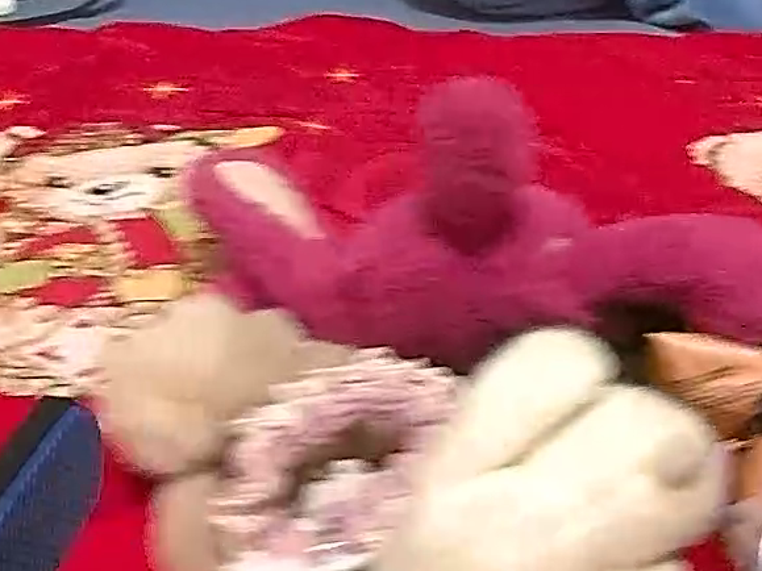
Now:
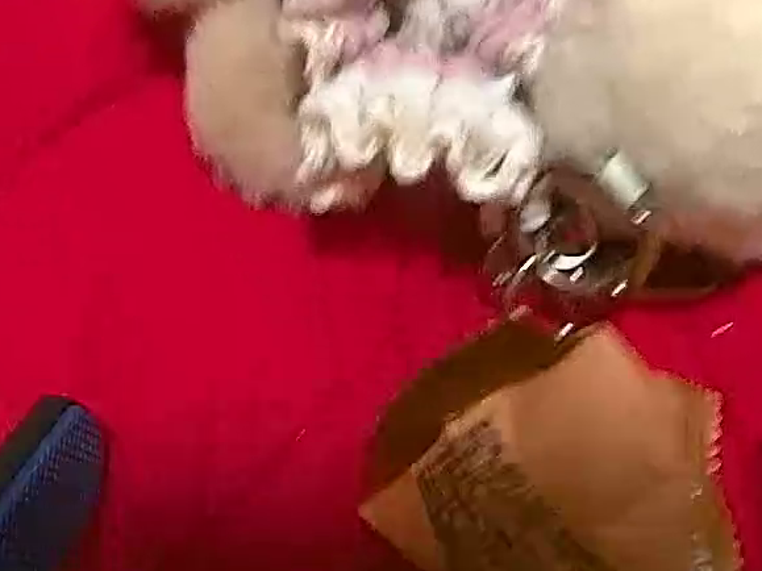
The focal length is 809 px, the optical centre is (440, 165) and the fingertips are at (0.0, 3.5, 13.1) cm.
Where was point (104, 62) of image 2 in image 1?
[95, 490]
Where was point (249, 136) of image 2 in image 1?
out of view
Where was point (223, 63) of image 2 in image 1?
[172, 523]
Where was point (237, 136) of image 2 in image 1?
[178, 570]
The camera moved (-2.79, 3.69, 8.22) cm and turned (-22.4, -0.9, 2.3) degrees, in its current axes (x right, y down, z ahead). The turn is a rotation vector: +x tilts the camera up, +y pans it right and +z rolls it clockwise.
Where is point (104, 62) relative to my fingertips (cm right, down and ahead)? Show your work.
Match in image 1: (95, 490)
Lens distortion: too large to triangulate
Depth ~ 17.4 cm
Right of the camera ~ -7.7 cm
Down from the camera ~ -2.4 cm
From the fingertips = (right, down, depth) - fingertips = (-7.7, -2.4, 17.4) - (0.0, 3.5, 13.1) = (-7.7, -5.9, 4.3) cm
Would closing now pinch that exact spot? no
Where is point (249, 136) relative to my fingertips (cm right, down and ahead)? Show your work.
Match in image 1: out of view, so can't triangulate
Depth ~ 14.3 cm
Right of the camera = (x - centre x) * depth / focal length = (249 - 440) * 14.3 / 809 = -3.4 cm
Down from the camera = (y - centre y) * depth / focal length = (136 - 165) * 14.3 / 809 = -0.5 cm
From the fingertips = (right, down, depth) - fingertips = (-3.4, -0.5, 14.3) - (0.0, 3.5, 13.1) = (-3.4, -4.0, 1.2) cm
Would closing now pinch that exact spot? no
